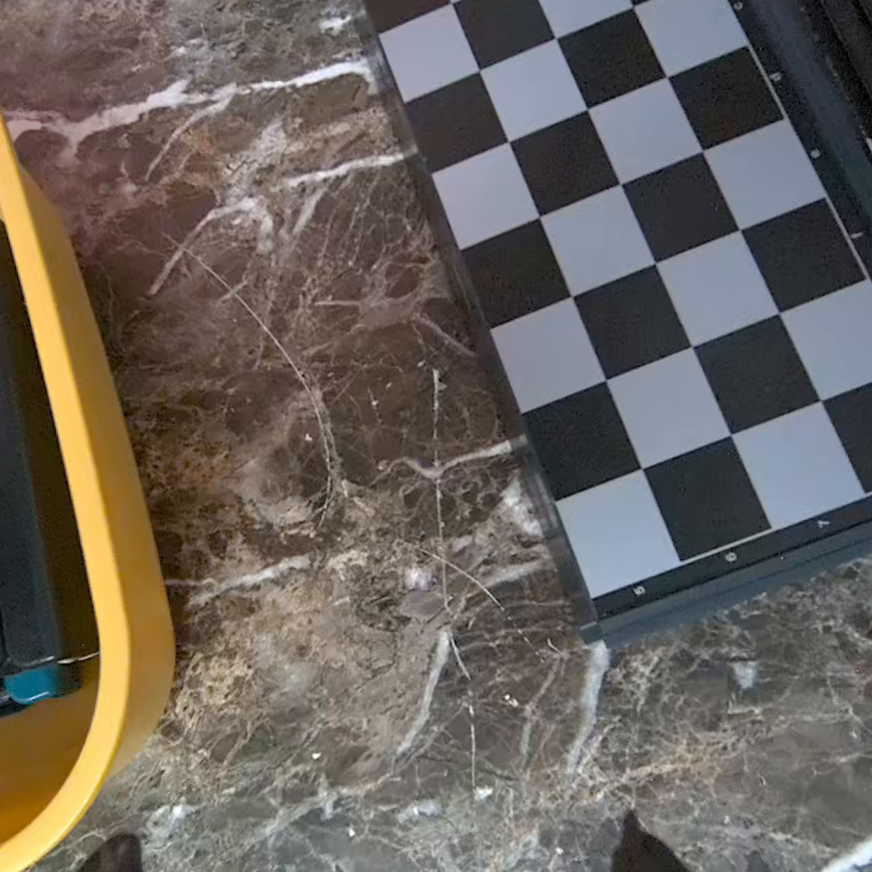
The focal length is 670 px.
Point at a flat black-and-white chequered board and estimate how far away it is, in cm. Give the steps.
Pixel: (658, 228)
Edge pixels: (471, 300), (822, 156)
Size in the image = sqrt((822 - 471)**2 + (300 - 156)**2) = 379 px
True size ~ 11.7 cm
Distance from the camera = focal length * true size / size in the image = 670 * 11.7 / 379 = 20.7 cm
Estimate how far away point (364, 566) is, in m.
0.244
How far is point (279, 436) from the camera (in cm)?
25.7
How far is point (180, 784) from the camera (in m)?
0.239
